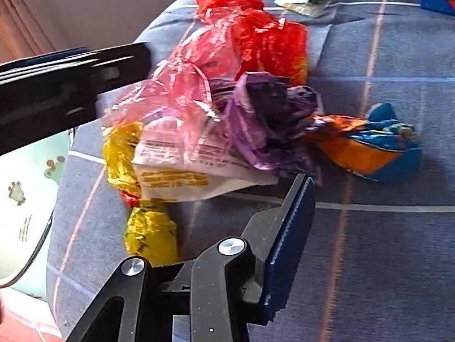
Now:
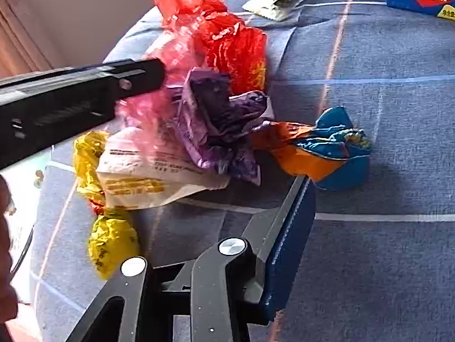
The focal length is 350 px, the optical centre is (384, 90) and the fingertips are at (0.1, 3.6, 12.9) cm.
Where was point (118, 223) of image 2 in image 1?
[157, 216]
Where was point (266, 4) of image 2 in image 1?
[299, 1]
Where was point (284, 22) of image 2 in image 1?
[319, 19]
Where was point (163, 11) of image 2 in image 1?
[199, 2]
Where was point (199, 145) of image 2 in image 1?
[253, 141]
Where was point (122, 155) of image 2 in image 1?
[161, 146]
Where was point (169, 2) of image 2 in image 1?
out of view
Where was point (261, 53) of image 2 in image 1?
[303, 49]
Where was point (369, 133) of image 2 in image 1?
[416, 128]
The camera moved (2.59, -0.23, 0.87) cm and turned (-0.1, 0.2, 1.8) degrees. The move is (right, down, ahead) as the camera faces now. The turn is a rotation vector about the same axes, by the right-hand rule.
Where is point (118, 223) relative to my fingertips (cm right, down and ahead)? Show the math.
In image 1: (157, 216)
Lens distortion: too large to triangulate
Depth ≈ 13.9 cm
Right of the camera ≈ -14.5 cm
Down from the camera ≈ 7.2 cm
From the fingertips = (right, down, depth) − fingertips = (-14.5, 7.2, 13.9) − (0.1, 3.6, 12.9) = (-14.6, 3.6, 1.0) cm
Is that point where the fingertips would close? no
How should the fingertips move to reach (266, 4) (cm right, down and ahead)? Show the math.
In image 1: (299, 1)
Lens distortion: too large to triangulate
Depth ≈ 28.6 cm
Right of the camera ≈ -10.2 cm
Down from the camera ≈ -7.5 cm
From the fingertips = (right, down, depth) − fingertips = (-10.2, -7.5, 28.6) − (0.1, 3.6, 12.9) = (-10.3, -11.1, 15.7) cm
Is that point where the fingertips would close? no
